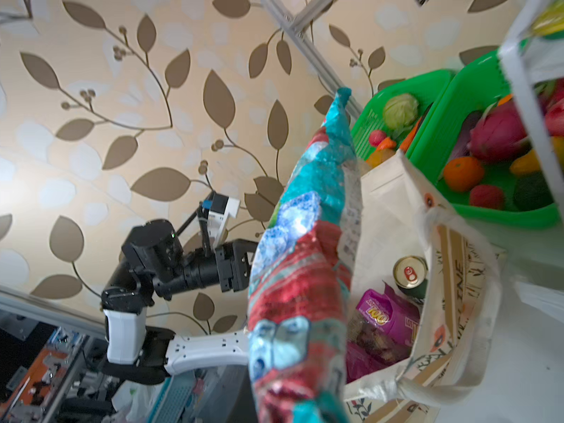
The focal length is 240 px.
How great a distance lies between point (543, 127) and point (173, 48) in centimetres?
77.0

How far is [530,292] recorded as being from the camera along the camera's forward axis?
0.996ft

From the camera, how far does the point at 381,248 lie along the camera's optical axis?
1.591 feet

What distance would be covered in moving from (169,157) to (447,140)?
0.723 meters

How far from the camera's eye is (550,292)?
0.291 m

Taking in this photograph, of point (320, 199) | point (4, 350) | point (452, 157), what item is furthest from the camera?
point (4, 350)

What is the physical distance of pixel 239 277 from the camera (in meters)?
0.366

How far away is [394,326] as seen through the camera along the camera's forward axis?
1.201 feet

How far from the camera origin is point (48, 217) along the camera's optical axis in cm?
59.0

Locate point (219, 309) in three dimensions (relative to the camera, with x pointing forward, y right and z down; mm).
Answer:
(838, -220, 321)

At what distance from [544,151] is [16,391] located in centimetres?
112.7

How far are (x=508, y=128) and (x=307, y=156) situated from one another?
0.518m

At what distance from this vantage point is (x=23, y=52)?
519 millimetres

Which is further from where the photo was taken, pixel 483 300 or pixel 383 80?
pixel 383 80

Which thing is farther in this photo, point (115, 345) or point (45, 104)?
point (45, 104)

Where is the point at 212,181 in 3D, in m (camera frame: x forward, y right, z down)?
(0.749, -0.219, -0.090)

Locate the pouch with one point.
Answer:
[299, 263]

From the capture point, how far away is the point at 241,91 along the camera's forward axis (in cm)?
74.2
